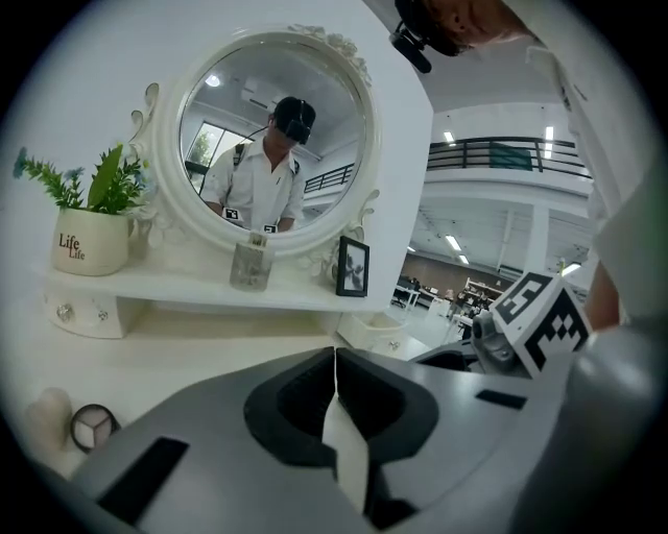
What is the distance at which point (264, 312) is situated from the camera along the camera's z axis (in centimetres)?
33.8

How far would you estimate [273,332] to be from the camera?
300mm

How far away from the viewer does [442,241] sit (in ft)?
14.036

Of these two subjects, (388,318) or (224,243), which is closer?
(224,243)

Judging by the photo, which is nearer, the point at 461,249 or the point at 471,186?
the point at 471,186

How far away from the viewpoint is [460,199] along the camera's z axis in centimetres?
207.4

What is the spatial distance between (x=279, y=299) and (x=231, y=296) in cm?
7.6

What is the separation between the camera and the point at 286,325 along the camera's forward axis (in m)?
0.338

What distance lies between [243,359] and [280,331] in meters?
0.112

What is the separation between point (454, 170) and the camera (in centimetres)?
199.0

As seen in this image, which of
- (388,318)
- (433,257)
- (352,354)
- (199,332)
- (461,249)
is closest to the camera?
(352,354)

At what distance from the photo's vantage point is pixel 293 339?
0.985 feet

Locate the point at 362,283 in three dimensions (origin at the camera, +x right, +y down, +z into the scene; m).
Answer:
(0.085, 0.043, 0.447)

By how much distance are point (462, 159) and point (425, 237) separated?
2.720 metres

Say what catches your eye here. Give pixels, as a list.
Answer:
- potted plant (92, 224)

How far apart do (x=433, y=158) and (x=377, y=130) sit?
3331mm

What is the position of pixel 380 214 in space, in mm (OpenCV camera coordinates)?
(169, -194, 535)

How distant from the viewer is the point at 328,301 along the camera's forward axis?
31.8 cm
